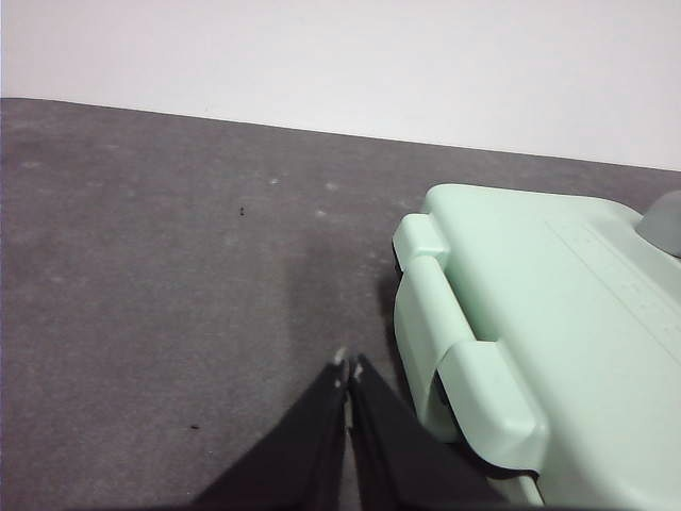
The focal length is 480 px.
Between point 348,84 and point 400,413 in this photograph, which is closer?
point 400,413

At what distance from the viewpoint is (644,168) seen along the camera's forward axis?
0.777 m

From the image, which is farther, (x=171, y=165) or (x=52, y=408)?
(x=171, y=165)

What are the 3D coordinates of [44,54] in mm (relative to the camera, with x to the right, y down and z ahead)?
(-380, -252, 604)

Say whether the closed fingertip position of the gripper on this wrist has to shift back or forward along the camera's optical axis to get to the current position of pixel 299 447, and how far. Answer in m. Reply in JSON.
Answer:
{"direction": "back", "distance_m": 0.044}

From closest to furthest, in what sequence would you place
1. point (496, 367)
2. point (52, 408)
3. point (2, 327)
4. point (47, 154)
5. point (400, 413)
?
point (400, 413) < point (496, 367) < point (52, 408) < point (2, 327) < point (47, 154)

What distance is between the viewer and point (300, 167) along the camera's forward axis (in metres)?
0.567

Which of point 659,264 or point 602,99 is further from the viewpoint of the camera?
point 602,99

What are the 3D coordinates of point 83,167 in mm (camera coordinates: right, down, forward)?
(-259, -87, 476)

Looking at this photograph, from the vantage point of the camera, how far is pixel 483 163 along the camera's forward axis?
0.681 metres

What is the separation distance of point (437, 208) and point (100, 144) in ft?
1.325

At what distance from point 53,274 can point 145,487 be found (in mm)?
183

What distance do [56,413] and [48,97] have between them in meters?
0.542

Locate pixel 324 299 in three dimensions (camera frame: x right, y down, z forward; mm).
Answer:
(-18, 32, 355)

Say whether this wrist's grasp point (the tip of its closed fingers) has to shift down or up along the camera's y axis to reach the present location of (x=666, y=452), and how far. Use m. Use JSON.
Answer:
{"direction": "down", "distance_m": 0.037}

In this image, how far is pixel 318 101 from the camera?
680mm

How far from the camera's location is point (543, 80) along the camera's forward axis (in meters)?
0.700

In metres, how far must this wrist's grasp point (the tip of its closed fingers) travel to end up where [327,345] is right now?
0.193

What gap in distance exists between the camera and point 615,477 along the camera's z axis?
0.511 ft

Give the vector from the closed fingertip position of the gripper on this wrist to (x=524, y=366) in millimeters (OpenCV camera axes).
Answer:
(71, 16, 76)

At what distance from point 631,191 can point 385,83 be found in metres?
0.372

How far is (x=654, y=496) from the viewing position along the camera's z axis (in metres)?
0.151

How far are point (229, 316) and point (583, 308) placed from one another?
21.2 centimetres

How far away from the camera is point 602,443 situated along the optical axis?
16.6cm

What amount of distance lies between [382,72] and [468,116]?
14.7 centimetres

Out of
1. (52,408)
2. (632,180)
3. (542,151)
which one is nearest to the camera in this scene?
(52,408)

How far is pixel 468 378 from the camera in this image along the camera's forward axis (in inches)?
7.95
